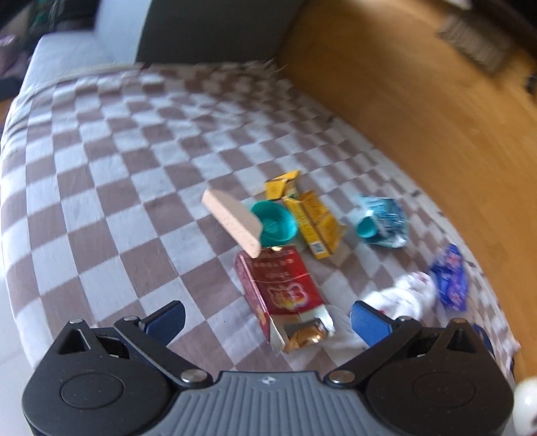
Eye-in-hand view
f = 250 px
To narrow the gap between the teal lid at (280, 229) and the blue wrapper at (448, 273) by nudging only the blue wrapper, which side of the blue wrapper do you touch, left or right, in the camera's view?
right
To crop this photo so the blue wrapper stays in but the teal lid is cut off, which side should I trim from, left or right?
left
